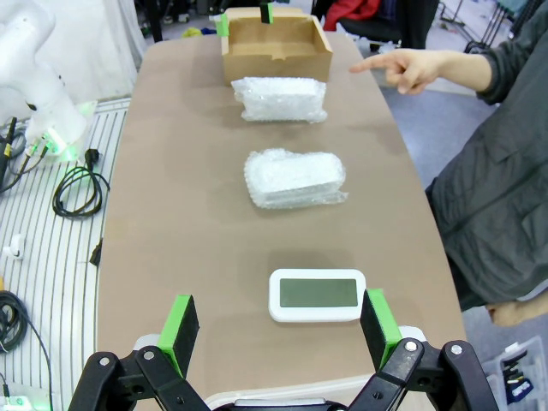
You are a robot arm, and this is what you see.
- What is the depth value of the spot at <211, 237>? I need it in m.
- It's roughly 0.500 meters from the lens.
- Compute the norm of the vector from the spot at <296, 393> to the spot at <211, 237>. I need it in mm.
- approx 273 millimeters
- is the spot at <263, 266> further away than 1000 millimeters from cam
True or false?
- false
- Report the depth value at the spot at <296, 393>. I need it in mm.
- Looks like 352 millimeters.
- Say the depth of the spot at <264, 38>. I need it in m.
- That's 0.752 meters.
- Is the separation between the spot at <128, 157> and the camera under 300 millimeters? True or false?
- false
